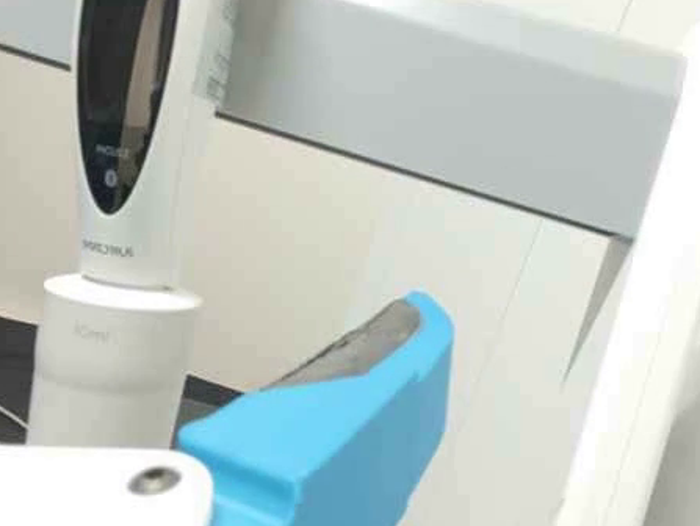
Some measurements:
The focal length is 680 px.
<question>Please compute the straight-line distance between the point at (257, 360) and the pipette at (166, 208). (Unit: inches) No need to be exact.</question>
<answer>35</answer>
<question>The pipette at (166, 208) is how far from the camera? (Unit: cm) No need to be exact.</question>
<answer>17</answer>
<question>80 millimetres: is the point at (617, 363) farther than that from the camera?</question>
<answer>yes</answer>
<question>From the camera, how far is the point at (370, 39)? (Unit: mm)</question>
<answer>179</answer>
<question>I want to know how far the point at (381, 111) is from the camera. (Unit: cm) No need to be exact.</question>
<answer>18</answer>
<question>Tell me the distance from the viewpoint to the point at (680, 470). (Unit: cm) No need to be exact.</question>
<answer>24</answer>
